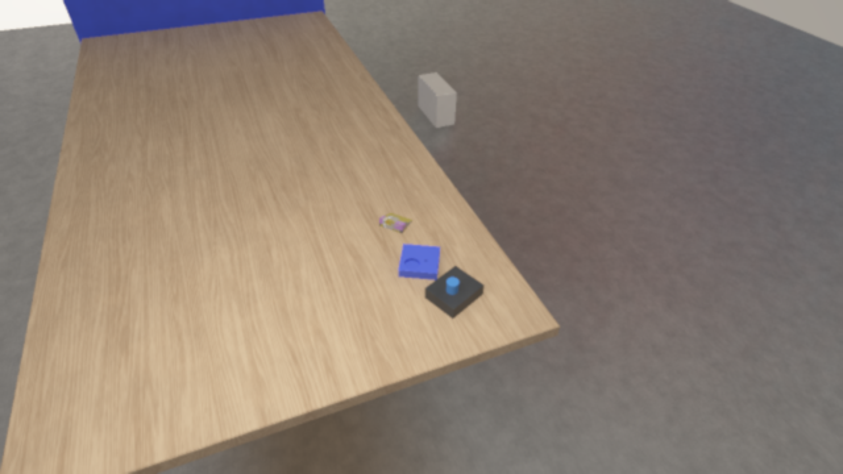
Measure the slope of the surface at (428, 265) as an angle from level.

1 deg

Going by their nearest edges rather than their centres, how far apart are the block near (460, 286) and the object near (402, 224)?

16.5 cm

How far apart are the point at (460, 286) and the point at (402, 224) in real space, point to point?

21.9 cm

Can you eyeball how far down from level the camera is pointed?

42 deg

